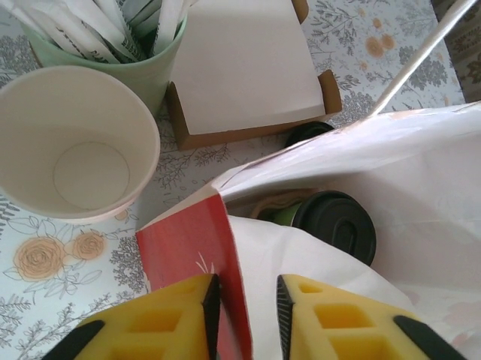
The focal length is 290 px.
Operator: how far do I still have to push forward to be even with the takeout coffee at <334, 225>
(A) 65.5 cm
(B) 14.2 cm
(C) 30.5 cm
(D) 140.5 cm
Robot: (B) 14.2 cm
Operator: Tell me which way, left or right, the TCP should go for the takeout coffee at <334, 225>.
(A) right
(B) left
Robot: (A) right
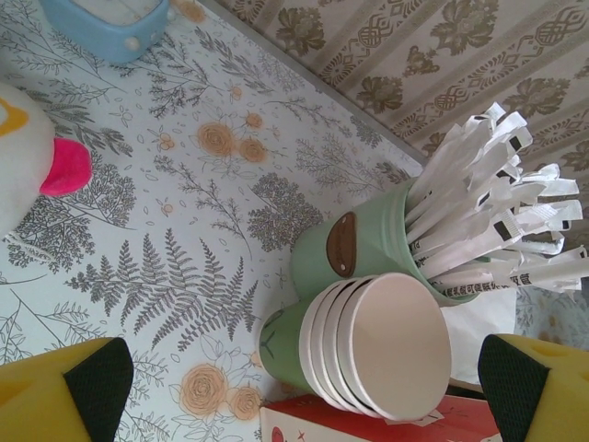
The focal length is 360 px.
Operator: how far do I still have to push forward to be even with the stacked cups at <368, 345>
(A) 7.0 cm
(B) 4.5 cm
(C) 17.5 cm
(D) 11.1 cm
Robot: (D) 11.1 cm
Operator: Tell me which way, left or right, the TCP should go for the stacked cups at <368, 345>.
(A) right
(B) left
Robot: (A) right
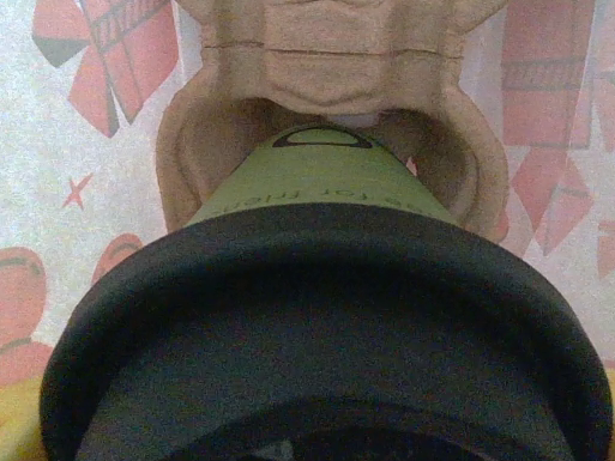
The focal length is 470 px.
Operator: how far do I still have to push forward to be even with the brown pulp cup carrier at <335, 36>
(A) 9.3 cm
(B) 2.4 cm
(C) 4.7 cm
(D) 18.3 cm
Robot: (C) 4.7 cm
